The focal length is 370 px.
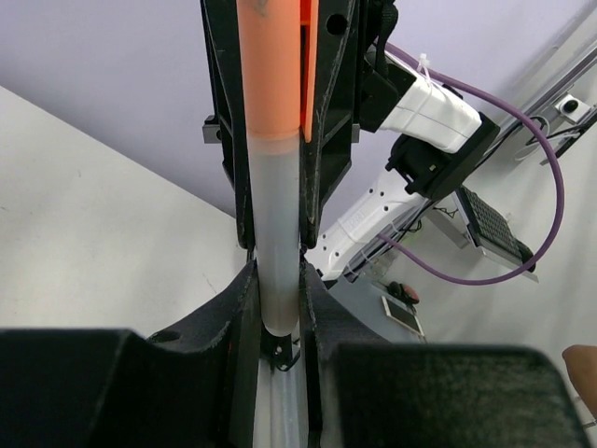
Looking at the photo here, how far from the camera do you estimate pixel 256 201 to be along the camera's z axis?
103 mm

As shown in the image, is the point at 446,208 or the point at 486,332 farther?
the point at 486,332

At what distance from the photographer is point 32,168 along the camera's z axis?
55.0cm

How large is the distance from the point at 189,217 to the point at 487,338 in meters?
1.253

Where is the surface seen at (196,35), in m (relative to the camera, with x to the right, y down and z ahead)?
(-0.181, -0.342, 0.651)

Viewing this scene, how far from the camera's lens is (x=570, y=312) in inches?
52.95

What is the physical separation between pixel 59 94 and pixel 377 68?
0.681 meters

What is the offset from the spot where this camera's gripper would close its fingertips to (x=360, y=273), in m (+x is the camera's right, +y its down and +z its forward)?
(0.176, 0.110, 0.834)

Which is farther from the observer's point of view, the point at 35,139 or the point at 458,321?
the point at 458,321

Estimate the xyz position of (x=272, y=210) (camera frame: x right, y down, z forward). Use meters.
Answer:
(-0.007, -0.004, 0.103)

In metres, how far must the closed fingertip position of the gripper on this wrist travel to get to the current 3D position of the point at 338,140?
0.067

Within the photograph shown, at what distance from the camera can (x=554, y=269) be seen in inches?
47.78

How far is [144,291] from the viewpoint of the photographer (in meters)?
0.525

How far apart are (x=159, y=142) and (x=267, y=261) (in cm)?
72.4

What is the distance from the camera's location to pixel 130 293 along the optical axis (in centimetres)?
50.8

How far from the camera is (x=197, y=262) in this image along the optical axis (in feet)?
2.103

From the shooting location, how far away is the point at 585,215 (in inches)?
42.65

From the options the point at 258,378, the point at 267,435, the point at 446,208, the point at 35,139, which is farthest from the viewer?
the point at 446,208

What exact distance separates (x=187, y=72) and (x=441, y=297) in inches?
40.57

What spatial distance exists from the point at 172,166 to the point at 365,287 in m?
0.580

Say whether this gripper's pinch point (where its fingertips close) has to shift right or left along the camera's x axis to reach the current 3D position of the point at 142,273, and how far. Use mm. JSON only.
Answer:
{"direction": "left", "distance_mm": 226}

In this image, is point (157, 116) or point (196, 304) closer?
point (196, 304)

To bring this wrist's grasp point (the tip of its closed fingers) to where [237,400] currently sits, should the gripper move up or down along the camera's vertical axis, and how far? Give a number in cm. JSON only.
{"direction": "down", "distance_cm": 1.9}

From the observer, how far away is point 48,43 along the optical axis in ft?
2.101

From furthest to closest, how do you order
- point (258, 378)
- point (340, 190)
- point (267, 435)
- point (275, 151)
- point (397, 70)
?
1. point (340, 190)
2. point (258, 378)
3. point (267, 435)
4. point (397, 70)
5. point (275, 151)

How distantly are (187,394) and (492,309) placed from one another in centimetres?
147.3

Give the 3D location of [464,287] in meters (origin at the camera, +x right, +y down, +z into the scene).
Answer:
(0.561, 0.207, 1.222)
